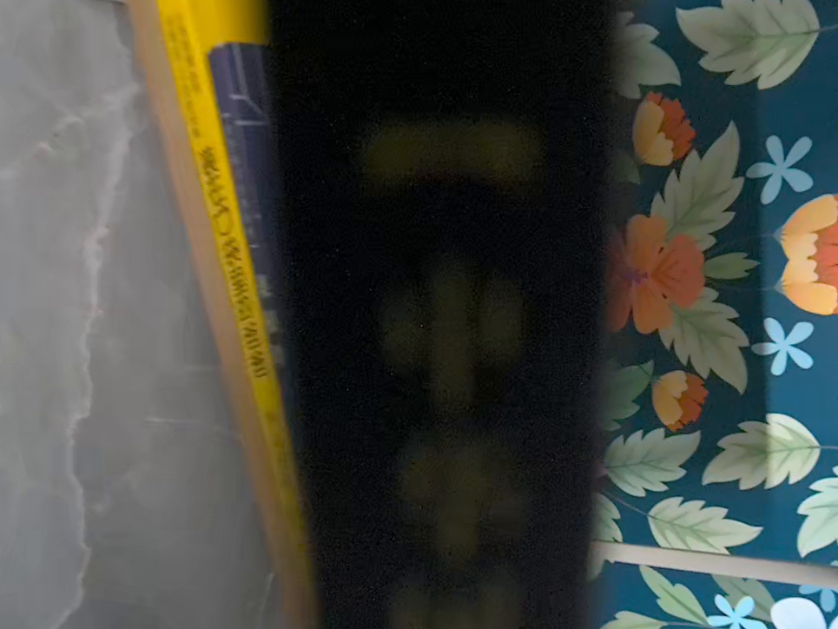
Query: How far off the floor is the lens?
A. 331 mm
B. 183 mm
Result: B. 183 mm
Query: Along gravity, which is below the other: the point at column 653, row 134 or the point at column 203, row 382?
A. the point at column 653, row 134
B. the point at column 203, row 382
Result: B. the point at column 203, row 382
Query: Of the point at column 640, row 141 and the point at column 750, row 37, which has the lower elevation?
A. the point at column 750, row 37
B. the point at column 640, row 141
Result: B. the point at column 640, row 141
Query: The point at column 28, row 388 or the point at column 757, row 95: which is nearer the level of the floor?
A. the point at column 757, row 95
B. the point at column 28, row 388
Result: B. the point at column 28, row 388
